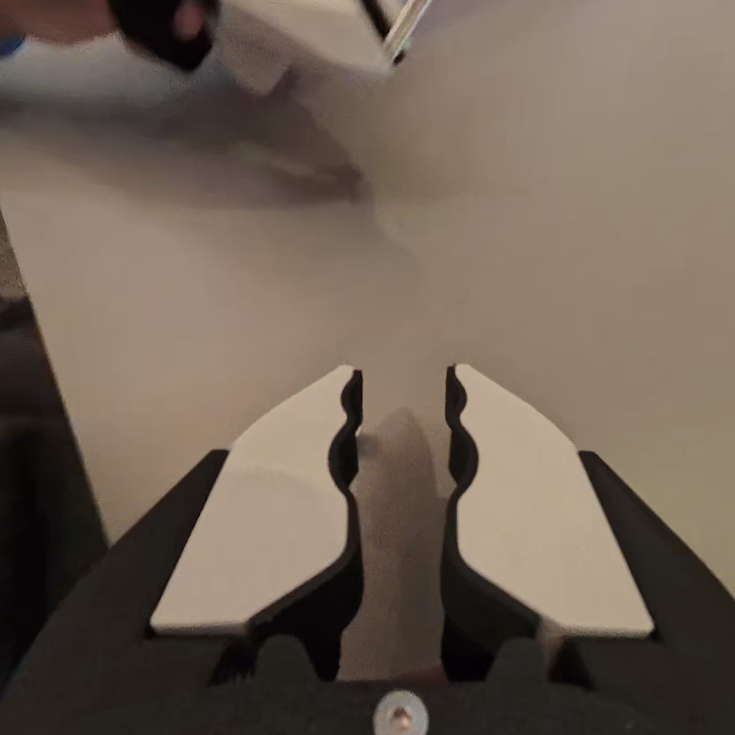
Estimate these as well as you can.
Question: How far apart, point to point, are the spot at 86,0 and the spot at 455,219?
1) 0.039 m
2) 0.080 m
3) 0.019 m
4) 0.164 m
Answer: 4

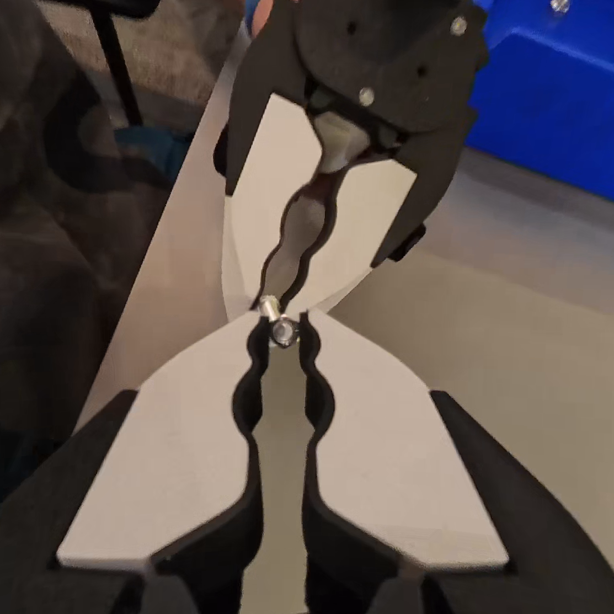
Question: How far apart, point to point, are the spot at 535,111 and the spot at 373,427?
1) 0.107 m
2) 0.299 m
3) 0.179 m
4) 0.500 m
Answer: 2

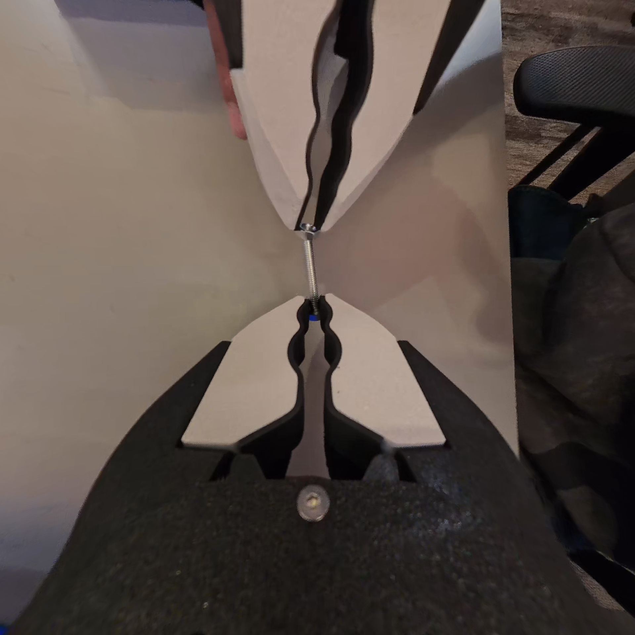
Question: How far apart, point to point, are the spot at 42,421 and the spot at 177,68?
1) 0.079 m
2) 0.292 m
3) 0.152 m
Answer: 2

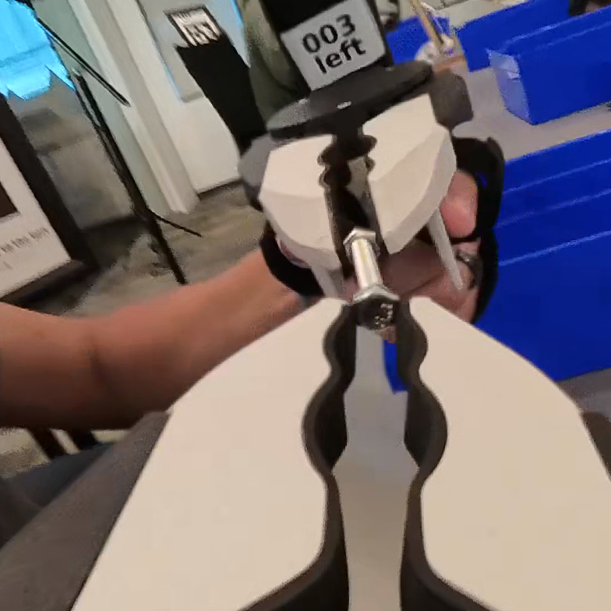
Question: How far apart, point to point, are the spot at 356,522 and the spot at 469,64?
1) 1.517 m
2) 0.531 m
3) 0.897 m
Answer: 1

